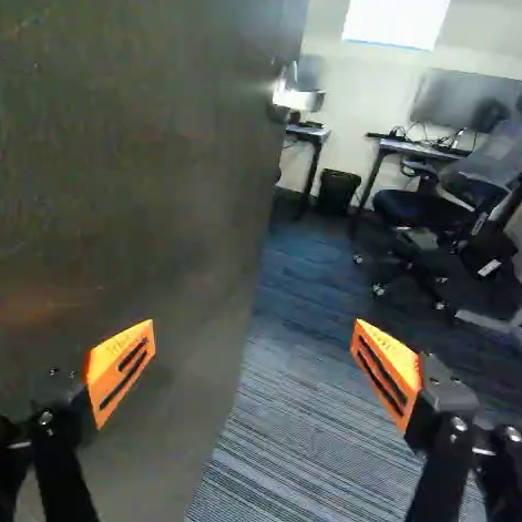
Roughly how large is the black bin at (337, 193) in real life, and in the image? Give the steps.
Actual span: about 40.0 cm
Edges: (333, 214), (342, 172)
Span in pixels = sqrt((342 - 333)^2 + (214 - 172)^2) = 43 px
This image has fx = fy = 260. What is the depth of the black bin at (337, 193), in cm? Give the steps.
Depth = focal length * actual span / span in pixels = 260 * 40.0 / 43 = 241.9 cm
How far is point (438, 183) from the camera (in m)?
1.680
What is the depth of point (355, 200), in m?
2.717
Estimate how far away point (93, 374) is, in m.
0.124
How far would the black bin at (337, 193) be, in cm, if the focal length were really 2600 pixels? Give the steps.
Depth = focal length * actual span / span in pixels = 2600 * 40.0 / 43 = 2418.6 cm
